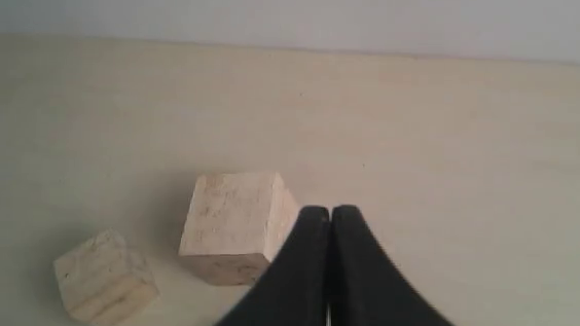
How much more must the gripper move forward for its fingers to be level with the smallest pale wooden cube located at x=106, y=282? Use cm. 25.5 cm
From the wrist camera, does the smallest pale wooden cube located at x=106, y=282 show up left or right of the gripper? Left
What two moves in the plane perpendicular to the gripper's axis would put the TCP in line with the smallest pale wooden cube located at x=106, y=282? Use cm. Left 18.4 cm / down 22.3 cm
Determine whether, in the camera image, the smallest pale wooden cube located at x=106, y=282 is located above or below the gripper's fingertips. Below
